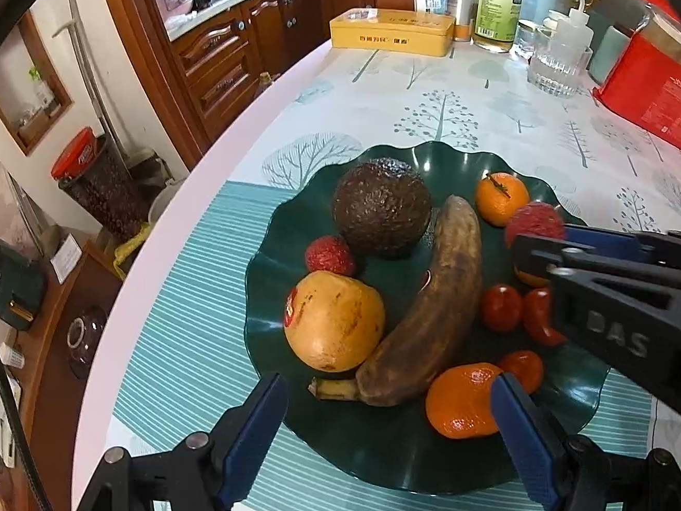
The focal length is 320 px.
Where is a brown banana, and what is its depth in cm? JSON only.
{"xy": [425, 341], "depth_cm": 15.4}
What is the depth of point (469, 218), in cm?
19.0
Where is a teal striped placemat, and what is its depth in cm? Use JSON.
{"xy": [189, 369], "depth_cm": 18.6}
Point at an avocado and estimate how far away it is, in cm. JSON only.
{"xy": [382, 203], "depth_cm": 16.7}
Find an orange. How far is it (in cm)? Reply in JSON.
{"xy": [457, 404], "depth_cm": 13.9}
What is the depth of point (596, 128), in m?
0.307
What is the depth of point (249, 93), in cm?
115.3
